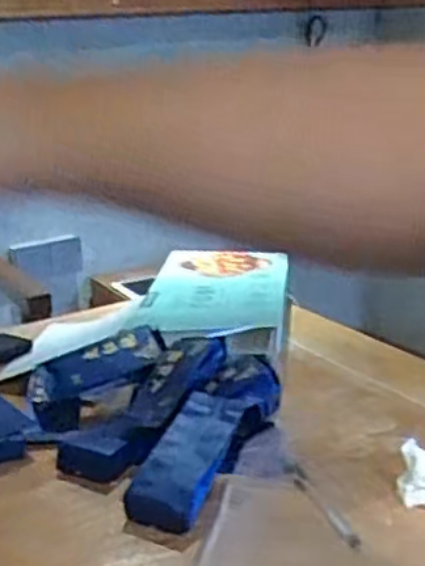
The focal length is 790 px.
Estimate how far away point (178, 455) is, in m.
0.664
